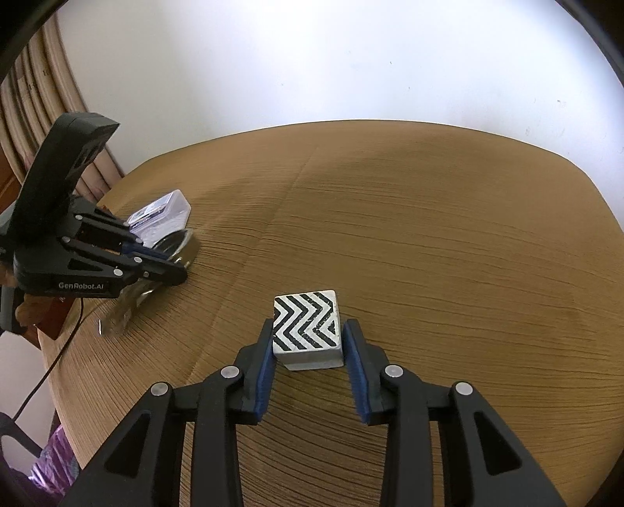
Say the depth of the chevron block located at 306,326.
Answer: ~0.106 metres.
is pixel 447,241 more distant from the lens than pixel 354,99
Answer: No.
How far away does pixel 163,337 sit from the point where this was shot?
Answer: ~0.163 metres.
What is the distance between pixel 327,297 and the chevron block located at 306,326, measured point to point?
Answer: ~0.018 metres.
In this picture, how far from the camera is pixel 272,456?
Answer: ~0.100 metres.
In this picture, how far from the camera is pixel 268,174?
Answer: ~0.293 metres.
What's the distance to pixel 327,297 from the camera position?
Answer: ~0.115 metres.
